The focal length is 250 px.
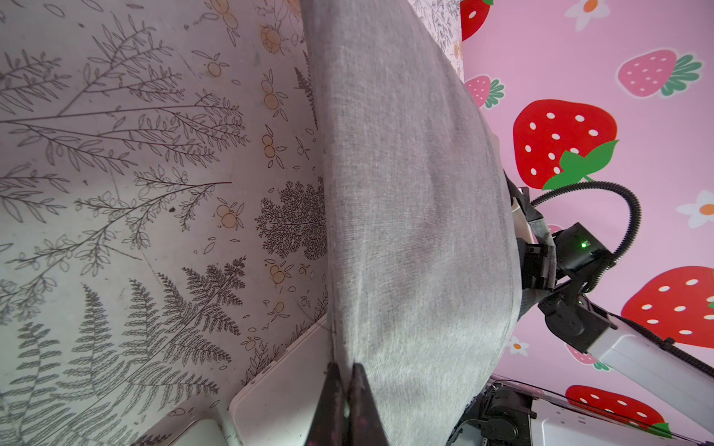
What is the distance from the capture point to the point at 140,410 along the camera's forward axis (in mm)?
140

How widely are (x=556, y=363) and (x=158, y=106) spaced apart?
3.131 ft

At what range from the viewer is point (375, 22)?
10.5cm

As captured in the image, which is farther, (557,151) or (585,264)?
(557,151)

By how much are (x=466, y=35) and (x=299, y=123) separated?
0.54m

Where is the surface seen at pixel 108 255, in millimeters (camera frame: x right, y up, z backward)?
(-126, -14, -129)

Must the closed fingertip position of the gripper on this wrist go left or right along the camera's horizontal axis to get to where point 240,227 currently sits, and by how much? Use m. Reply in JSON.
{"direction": "left", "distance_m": 0.079}

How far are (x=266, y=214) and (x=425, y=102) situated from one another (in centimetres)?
13.3

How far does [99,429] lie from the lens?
5.04 inches

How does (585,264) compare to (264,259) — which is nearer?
(264,259)

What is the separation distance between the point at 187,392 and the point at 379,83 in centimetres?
19.9

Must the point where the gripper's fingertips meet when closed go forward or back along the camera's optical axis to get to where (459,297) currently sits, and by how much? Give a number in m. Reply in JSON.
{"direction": "forward", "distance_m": 0.052}

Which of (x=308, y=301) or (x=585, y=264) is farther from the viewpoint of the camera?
(x=585, y=264)

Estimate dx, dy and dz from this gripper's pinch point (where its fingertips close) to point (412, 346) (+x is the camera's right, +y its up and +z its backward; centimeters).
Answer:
(2.9, -0.3, -2.3)

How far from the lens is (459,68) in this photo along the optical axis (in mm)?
506

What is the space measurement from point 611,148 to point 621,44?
0.17m

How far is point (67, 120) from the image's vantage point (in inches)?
4.63

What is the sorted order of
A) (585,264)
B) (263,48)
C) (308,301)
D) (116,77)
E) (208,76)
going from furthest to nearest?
(585,264) → (308,301) → (263,48) → (208,76) → (116,77)

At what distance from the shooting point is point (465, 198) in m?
0.16

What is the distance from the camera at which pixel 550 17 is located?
470mm

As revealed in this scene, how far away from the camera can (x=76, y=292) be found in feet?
0.40

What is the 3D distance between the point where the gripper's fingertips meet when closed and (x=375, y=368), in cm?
1.3

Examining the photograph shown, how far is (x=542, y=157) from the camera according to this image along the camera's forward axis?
0.55m

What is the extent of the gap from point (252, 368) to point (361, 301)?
0.14 m

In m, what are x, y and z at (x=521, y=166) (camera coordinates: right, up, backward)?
(0.393, 0.130, -0.574)

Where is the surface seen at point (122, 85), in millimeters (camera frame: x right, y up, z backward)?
(-120, 70, -131)

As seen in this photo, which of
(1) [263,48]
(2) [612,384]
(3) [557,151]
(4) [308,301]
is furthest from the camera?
(2) [612,384]
